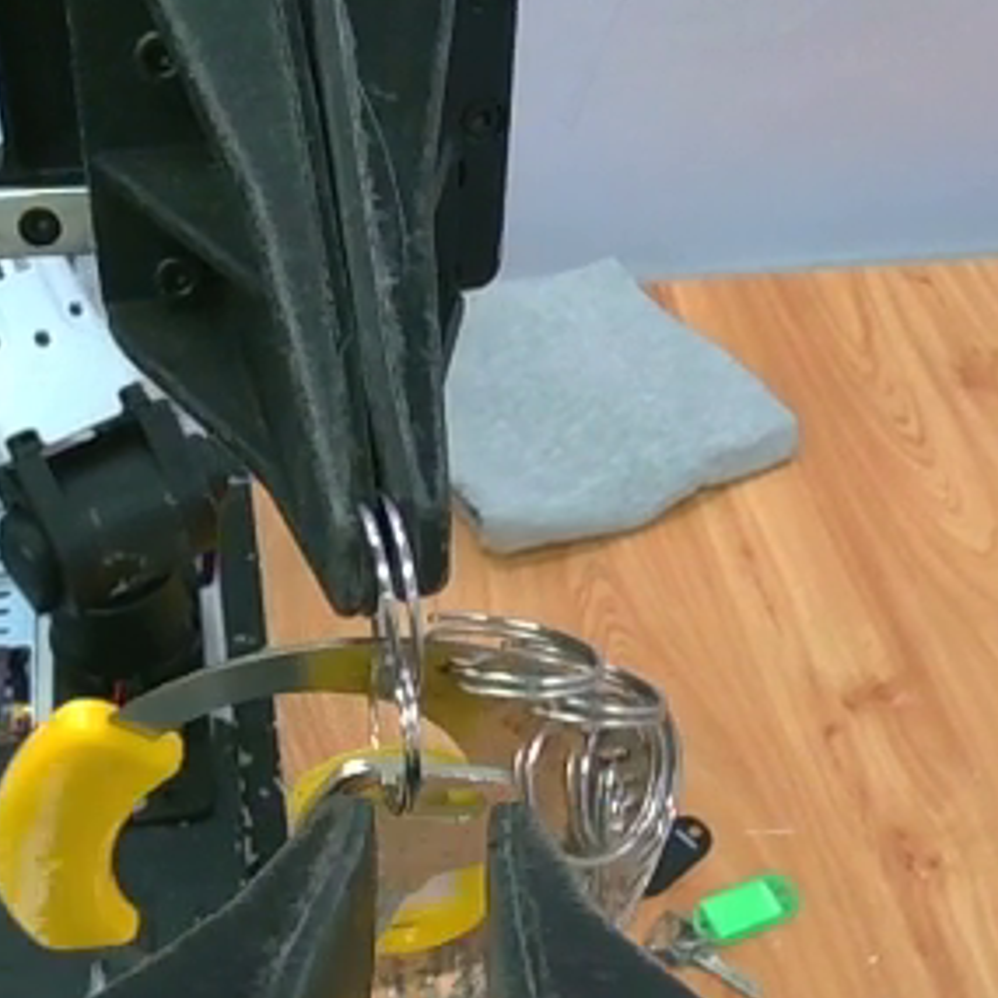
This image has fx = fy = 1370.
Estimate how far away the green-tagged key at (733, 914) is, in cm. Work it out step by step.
True size ≈ 4.7 cm
Edge pixels: (695, 931), (792, 890)
Size in the image = √((792 - 695)² + (931 - 890)²) = 105 px
Depth = focal length × true size / size in the image = 1370 × 4.7 / 105 = 61.3 cm
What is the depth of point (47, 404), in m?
0.517
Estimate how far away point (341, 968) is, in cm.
11.0
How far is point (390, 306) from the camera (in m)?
0.147
